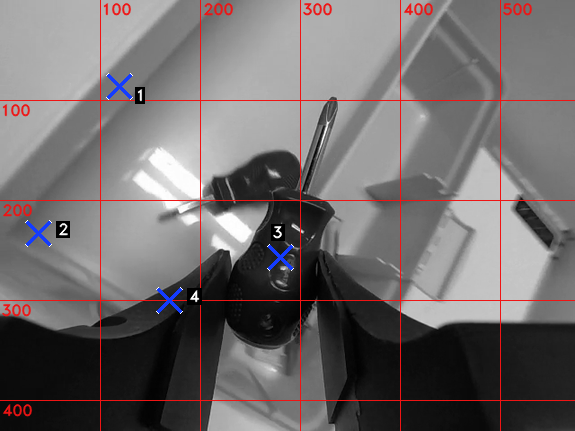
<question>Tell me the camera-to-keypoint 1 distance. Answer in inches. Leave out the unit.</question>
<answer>5.6</answer>
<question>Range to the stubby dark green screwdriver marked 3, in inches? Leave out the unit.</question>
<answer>5.1</answer>
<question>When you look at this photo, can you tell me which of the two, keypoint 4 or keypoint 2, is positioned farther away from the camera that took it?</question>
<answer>keypoint 2</answer>
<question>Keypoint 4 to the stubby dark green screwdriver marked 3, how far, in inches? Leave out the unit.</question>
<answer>1.9</answer>
